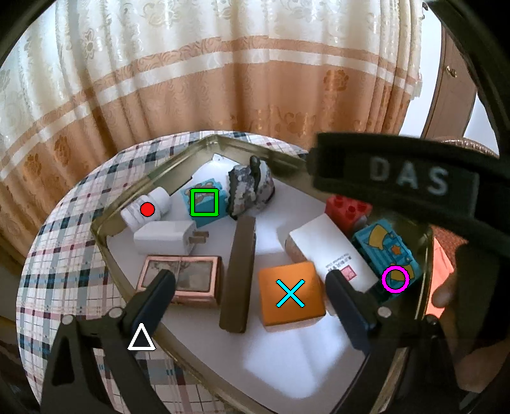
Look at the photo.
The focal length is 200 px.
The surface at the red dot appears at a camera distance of 0.184 m.
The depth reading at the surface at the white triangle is 0.061 m.
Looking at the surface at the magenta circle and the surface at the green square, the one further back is the surface at the green square.
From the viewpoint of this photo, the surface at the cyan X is 0.114 m away.
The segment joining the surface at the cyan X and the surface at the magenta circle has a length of 0.085 m.
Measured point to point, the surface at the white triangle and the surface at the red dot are 0.150 m apart.
